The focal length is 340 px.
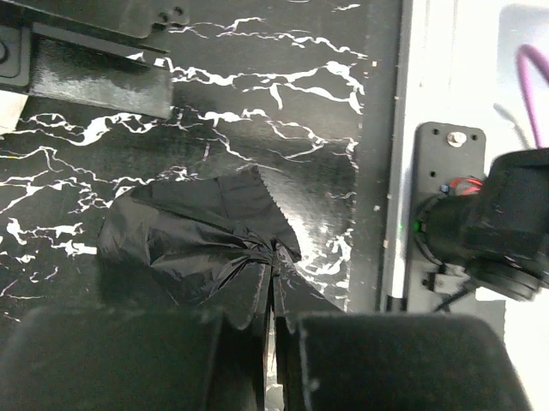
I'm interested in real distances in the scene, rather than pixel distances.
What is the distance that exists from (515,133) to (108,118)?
0.39 meters

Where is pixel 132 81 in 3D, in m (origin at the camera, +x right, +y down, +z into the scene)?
(-0.061, -0.054, 0.141)

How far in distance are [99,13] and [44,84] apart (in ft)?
0.11

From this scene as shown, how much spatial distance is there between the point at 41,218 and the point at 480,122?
1.351ft

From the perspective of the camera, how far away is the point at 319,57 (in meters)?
0.31

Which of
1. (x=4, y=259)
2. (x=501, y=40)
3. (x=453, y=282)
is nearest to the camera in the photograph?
(x=4, y=259)

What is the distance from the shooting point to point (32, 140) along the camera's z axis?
0.902 ft

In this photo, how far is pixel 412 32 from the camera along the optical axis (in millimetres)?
323

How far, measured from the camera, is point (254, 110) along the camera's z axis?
0.30 m

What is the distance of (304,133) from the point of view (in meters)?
0.31

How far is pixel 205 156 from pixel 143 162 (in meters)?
0.05

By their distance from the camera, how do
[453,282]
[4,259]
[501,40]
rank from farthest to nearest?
1. [501,40]
2. [453,282]
3. [4,259]

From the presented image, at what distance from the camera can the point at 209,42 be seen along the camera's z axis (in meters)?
0.30

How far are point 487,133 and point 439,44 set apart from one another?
10.0 cm

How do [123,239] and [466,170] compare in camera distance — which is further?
[466,170]

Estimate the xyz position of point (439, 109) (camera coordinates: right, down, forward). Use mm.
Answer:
(159, -97, 323)

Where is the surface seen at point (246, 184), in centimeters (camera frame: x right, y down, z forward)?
(-2.6, -2.1, 29.6)

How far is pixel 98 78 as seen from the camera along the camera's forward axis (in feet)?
0.44

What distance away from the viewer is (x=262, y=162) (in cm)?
30.0

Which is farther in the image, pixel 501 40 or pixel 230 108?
pixel 501 40

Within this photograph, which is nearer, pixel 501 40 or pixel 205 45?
pixel 205 45

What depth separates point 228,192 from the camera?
0.29m

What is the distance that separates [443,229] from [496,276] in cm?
8.1
